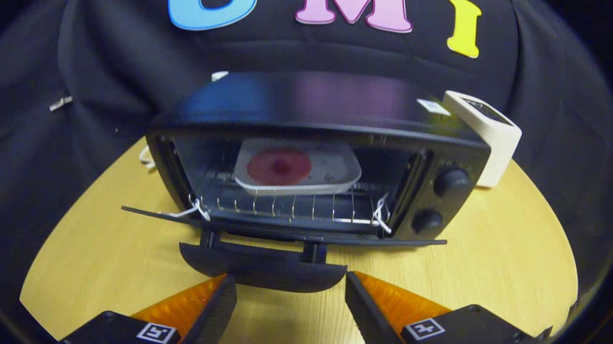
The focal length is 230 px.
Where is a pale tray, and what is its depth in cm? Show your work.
Position in the image: (339, 166)
Opposite edges: (233, 167), (360, 167)
Apparent size = 360 - 233 = 127 px
Actual size ≈ 15.7 cm
Distance = focal length · actual size / apparent size = 230 · 15.7 / 127 = 28.4 cm
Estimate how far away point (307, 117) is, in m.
0.17
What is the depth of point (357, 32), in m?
0.56
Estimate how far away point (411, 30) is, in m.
0.53
